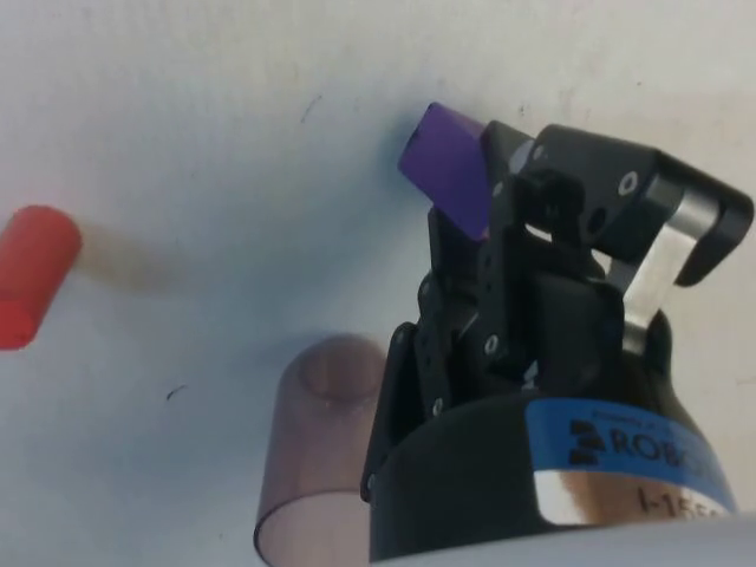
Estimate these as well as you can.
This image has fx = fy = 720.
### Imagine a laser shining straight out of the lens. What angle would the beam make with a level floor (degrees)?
52

